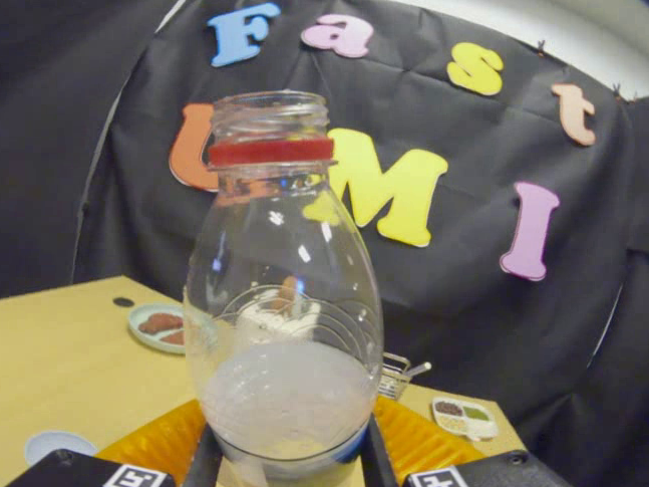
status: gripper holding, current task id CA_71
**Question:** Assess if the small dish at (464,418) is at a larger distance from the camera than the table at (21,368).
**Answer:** Yes.

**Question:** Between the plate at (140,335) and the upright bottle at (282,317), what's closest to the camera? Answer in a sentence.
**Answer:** From the camera's viewpoint, the closer of the plate at (140,335) and the upright bottle at (282,317) is the upright bottle.

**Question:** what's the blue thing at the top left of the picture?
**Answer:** a letter f

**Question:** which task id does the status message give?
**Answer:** the current task id is CA_71.

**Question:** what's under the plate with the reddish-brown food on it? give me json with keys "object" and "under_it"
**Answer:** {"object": "plate with reddish-brown food", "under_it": "table"}

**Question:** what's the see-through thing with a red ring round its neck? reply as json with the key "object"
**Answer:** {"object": "bottle"}

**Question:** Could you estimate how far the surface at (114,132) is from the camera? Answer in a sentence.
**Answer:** The distance from the camera to the surface at (114,132) comes out to 94.9 cm.

